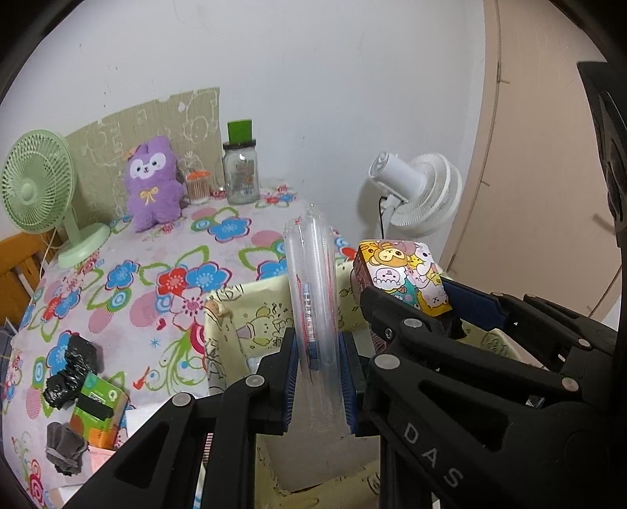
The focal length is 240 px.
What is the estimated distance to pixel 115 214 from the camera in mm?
485

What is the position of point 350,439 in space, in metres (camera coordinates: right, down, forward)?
(0.029, 0.141, 0.168)

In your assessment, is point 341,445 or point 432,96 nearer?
point 341,445

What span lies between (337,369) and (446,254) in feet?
4.396

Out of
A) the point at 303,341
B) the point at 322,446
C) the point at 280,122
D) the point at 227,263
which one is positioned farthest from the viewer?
the point at 280,122

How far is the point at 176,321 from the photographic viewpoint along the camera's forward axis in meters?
0.263

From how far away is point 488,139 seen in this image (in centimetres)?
74.7

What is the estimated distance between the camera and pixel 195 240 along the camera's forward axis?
401mm

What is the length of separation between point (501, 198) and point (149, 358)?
1.247m

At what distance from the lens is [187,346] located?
0.782ft

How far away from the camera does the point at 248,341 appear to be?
20.2 centimetres

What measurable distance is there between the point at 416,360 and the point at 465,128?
1.189 metres

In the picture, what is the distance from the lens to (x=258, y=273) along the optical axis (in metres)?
0.337

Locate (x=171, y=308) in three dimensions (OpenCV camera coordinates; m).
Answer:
(-0.192, 0.046, 0.278)

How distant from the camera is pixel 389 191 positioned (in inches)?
26.34

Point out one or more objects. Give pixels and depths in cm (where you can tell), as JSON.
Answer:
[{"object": "green lid", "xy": [240, 131], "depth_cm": 41.8}, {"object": "pack", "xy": [404, 274], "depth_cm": 13.3}, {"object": "green packet", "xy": [100, 403]}, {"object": "pale yellow fabric bin", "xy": [243, 321], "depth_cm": 18.6}, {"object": "purple plush", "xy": [153, 184], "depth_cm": 40.6}, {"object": "green fan", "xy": [39, 188]}]

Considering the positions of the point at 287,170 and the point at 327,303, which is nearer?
the point at 327,303

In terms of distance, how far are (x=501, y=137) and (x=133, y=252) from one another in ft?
4.330
